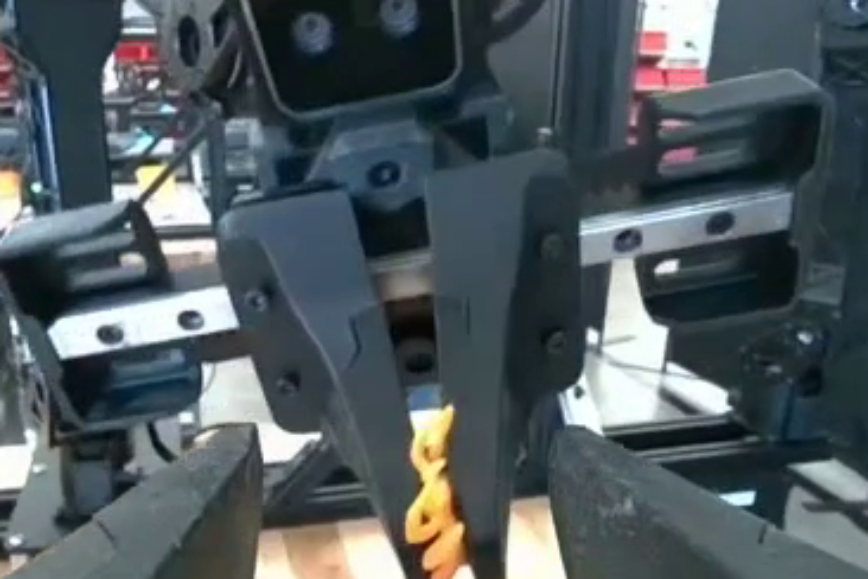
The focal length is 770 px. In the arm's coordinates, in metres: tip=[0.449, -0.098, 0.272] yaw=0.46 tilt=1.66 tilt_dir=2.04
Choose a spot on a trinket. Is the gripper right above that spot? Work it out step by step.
Trinket: at (439, 520)
Spot straight below the gripper: (414, 550)
Gap right in the picture ≈ 0.004 m
Gap up in the picture ≈ 0.005 m
Picture right, in the arm's axes = (cos(yaw), sin(yaw)) = (cos(0.46), sin(0.46)) = (0.896, 0.444)
Picture up, in the arm's axes = (-sin(yaw), cos(yaw)) = (-0.444, 0.896)
Move = gap right × picture right + gap up × picture up = 0.004 × (0.896, 0.444) + 0.005 × (-0.444, 0.896) = (0.001, 0.006) m
New position = tip + move = (0.449, -0.098) + (0.001, 0.006) = (0.450, -0.092) m
Length of the move = √(0.001² + 0.006²) = 0.006 m
Lined up (within 0.02 m)? 0.006 < 0.02, so yes
